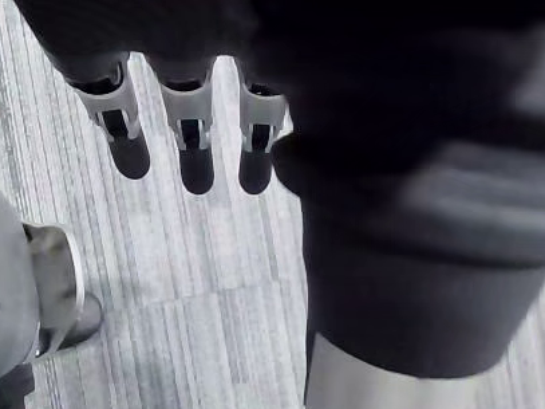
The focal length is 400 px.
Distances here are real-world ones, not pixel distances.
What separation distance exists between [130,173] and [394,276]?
0.405 feet

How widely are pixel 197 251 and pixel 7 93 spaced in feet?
0.850

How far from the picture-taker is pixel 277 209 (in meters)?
0.567

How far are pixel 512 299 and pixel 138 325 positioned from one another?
0.448 meters

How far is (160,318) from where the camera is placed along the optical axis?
1.508 ft

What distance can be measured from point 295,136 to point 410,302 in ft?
0.104

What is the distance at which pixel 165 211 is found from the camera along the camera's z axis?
48.9cm

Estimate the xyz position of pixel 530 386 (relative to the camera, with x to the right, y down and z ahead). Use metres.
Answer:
(0.525, 0.370, 0.790)

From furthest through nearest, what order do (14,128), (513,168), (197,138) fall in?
(14,128) → (197,138) → (513,168)

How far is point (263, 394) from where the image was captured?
0.501 meters

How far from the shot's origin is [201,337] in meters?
0.478

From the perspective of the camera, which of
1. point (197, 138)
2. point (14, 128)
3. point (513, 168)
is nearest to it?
point (513, 168)

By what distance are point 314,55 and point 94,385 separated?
0.463m

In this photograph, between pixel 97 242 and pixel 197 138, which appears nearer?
pixel 197 138

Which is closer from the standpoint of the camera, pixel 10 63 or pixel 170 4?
pixel 170 4

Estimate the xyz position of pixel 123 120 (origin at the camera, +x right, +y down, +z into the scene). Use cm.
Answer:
(-4.8, -2.7, 13.4)

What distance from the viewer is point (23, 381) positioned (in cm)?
17.4

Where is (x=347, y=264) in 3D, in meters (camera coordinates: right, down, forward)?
(0.012, 0.010, 0.063)

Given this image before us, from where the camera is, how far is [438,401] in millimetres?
69

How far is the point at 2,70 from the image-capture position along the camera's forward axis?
1.413ft

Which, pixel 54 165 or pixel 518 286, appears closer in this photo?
pixel 518 286

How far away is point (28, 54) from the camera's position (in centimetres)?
44.7
